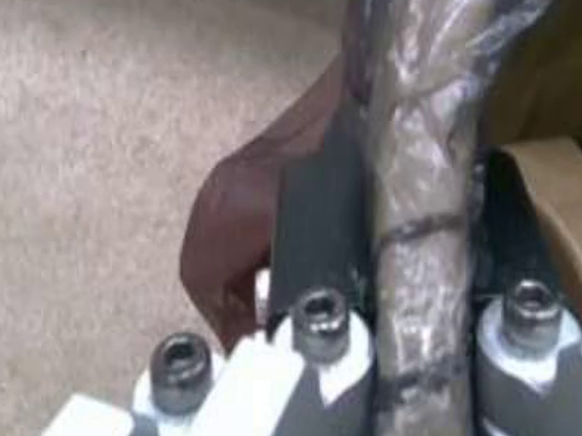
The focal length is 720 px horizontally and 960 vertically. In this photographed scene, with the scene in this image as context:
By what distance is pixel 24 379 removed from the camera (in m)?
0.453

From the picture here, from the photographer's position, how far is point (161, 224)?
511 millimetres

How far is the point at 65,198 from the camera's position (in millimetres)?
514

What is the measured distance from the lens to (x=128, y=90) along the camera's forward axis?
564 millimetres

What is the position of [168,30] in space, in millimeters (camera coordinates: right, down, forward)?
(-102, -118, 597)

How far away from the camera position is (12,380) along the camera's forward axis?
45.2cm

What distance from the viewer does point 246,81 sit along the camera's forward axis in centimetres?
57.6

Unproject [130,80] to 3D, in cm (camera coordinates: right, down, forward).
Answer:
(-12.6, -8.2, 56.8)

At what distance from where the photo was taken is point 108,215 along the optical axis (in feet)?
1.672

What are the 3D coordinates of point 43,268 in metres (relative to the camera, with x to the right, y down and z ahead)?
(-0.163, 0.024, 0.487)

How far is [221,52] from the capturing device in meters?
0.588

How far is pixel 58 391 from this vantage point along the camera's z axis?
1.483ft
